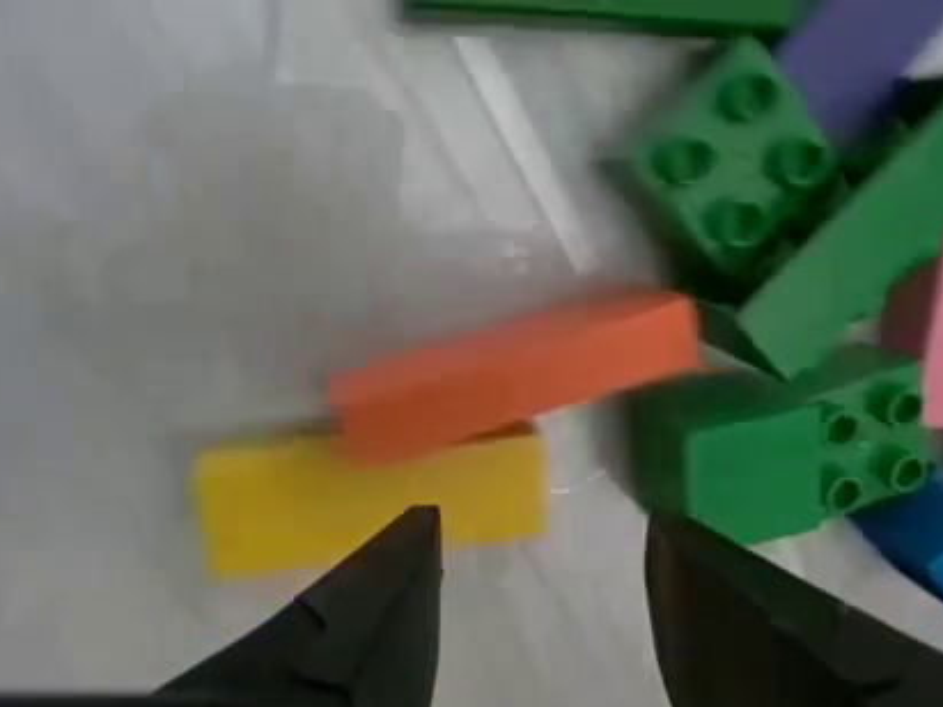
To move the view from the yellow block located at (368, 496) over to the orange block located at (512, 366), should the camera pan right or left? right
Would moving the gripper rightward in the image take it from the yellow block located at (368, 496) toward the orange block located at (512, 366)? yes
